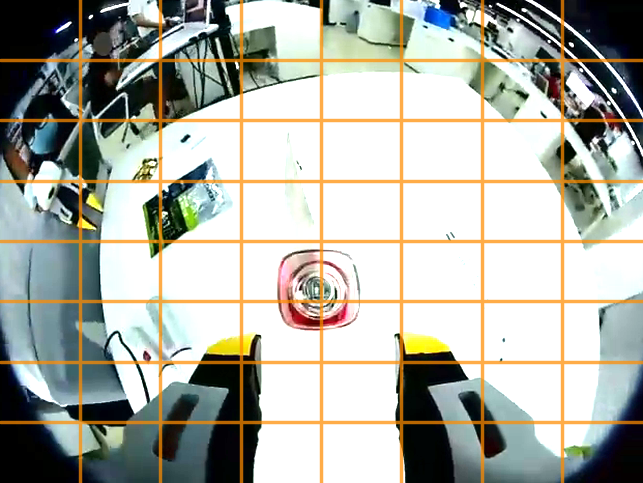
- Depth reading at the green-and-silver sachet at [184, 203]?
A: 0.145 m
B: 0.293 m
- B
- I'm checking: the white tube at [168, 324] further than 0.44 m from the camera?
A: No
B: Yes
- A
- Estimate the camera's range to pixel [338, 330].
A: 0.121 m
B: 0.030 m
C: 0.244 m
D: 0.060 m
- C
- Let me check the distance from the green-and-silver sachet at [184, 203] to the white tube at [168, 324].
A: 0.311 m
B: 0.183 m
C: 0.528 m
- B
